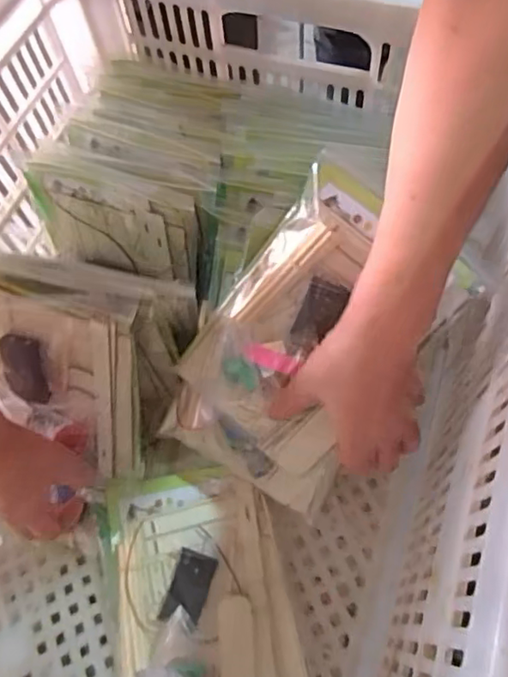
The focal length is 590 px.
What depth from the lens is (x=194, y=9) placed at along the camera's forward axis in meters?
0.436

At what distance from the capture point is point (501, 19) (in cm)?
27.1

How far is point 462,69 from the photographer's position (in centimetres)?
29.2

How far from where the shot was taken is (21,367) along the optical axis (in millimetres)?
463

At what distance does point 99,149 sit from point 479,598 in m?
0.434

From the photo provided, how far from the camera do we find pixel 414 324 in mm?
361

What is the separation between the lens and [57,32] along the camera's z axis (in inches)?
18.21

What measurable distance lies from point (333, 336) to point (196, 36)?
27.3 cm

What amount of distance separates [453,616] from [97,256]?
1.303 ft

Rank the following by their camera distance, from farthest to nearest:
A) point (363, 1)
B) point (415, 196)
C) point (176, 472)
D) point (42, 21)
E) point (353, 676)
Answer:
point (176, 472), point (353, 676), point (42, 21), point (363, 1), point (415, 196)

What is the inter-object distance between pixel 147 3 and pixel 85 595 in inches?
19.63

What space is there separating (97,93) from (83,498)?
36.5 centimetres

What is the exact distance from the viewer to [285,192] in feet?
1.483

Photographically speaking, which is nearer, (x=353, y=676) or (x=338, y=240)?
(x=338, y=240)

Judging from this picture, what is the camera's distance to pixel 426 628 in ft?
1.091

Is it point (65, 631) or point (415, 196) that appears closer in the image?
point (415, 196)

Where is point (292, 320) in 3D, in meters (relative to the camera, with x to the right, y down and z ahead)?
(0.030, -0.015, 0.457)

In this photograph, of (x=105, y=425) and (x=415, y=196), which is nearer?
(x=415, y=196)

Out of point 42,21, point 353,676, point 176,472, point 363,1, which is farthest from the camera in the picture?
point 176,472

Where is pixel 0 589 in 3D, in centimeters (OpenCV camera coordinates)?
(-22.5, 22.1, 54.4)

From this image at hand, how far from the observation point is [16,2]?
411 millimetres

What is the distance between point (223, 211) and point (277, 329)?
0.104 m

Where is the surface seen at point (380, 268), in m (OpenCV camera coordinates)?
(0.076, -0.043, 0.350)
